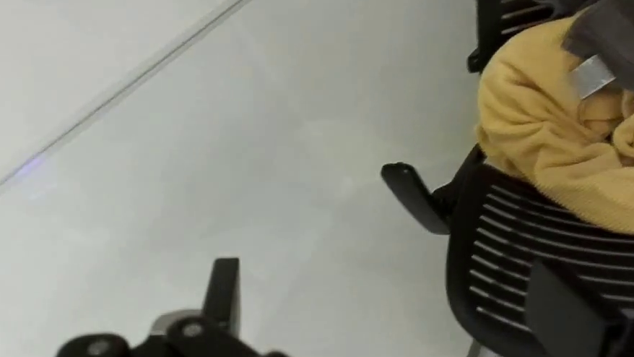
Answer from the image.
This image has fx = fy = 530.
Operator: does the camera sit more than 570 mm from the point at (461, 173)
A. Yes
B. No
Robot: A.
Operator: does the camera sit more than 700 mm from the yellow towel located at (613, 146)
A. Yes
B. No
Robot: A.
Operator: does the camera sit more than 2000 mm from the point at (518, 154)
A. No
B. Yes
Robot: A.
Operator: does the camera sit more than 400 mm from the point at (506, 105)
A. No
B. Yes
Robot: B.
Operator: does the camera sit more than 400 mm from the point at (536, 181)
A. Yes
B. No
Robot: A.
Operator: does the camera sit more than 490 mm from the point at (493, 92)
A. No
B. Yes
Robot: B.
